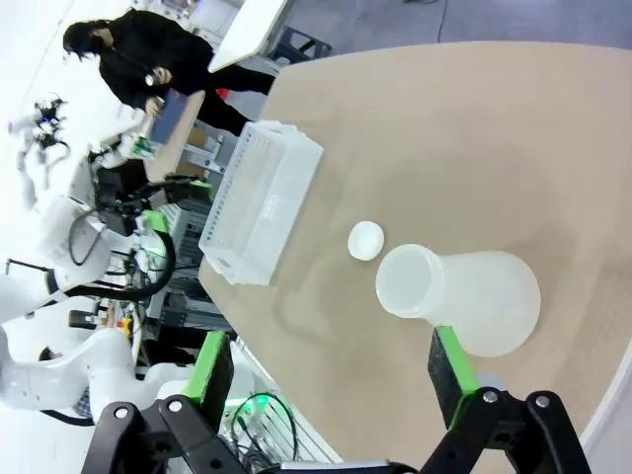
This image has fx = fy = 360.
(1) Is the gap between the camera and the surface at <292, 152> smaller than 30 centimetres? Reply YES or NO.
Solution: NO
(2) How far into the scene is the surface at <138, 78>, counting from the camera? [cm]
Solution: 137.7 centimetres
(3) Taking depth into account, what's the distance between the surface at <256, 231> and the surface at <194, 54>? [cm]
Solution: 134.4 centimetres
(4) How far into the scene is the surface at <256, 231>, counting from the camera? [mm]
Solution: 586 millimetres
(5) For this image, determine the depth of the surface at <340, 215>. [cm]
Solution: 54.1 centimetres
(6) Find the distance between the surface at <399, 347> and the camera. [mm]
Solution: 404 millimetres
